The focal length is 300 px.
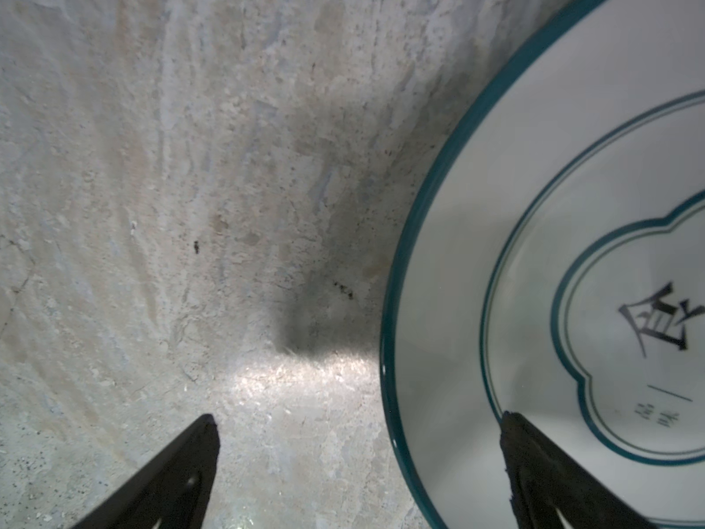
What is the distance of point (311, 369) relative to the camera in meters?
0.119

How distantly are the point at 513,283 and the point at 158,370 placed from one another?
146 millimetres

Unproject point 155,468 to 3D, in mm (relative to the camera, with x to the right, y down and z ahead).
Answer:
(-45, 44, 70)

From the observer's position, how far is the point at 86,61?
0.107 m

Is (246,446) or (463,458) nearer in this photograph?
(463,458)

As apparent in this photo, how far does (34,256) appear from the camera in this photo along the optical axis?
128 millimetres

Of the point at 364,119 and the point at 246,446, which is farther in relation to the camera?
the point at 246,446

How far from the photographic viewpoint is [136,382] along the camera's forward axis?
0.439 feet

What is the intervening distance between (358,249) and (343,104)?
0.045 meters

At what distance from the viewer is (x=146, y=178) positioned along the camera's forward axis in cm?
11.3

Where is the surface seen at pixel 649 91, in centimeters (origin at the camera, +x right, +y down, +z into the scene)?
(8.0, -4.4, 7.7)

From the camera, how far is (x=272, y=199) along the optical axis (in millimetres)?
107

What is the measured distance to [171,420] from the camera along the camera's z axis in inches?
5.31

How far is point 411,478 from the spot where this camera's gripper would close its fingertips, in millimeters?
22

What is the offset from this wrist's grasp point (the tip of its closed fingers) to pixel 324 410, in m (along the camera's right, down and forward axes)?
(-0.012, 0.006, 0.027)

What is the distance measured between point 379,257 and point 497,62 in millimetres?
66

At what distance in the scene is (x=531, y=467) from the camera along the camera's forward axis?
69 mm

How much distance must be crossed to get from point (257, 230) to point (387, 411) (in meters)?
0.073

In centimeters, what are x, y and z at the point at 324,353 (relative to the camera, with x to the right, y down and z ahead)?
(-1.1, 3.2, 11.6)

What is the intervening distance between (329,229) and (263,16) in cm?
6.7

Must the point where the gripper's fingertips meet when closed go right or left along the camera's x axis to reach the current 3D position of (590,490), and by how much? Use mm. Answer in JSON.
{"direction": "right", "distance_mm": 44}

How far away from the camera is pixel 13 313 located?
0.447ft

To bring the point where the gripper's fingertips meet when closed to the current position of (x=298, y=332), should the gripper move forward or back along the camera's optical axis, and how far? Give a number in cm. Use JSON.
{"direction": "forward", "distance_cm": 2.1}

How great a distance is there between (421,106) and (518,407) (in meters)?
0.104
